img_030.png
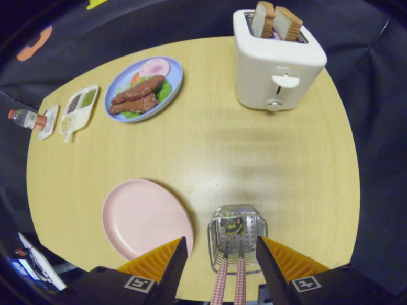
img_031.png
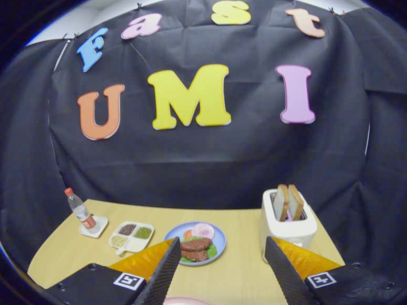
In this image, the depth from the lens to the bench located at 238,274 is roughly 329 mm.
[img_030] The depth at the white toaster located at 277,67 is 179 mm.
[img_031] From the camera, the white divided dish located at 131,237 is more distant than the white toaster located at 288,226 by 171 mm.
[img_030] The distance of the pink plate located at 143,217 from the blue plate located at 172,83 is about 335 mm.
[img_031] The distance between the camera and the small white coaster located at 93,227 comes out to 489 mm.
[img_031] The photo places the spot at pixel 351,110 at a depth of 551 mm.
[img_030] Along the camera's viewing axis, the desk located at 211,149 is 317 mm out.
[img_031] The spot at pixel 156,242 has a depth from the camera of 484 mm.
